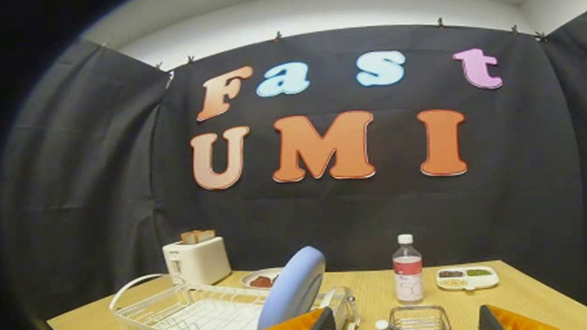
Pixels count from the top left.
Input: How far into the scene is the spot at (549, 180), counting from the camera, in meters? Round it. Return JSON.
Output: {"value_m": 0.66}
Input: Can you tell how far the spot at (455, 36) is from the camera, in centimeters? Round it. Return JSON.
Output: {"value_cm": 87}
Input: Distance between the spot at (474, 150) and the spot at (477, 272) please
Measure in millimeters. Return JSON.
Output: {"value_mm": 456}
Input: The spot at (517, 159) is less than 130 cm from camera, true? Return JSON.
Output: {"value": true}
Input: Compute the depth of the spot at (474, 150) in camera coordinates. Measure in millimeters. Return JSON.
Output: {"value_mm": 783}
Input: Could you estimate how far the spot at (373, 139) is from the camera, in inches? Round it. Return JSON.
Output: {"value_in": 36}
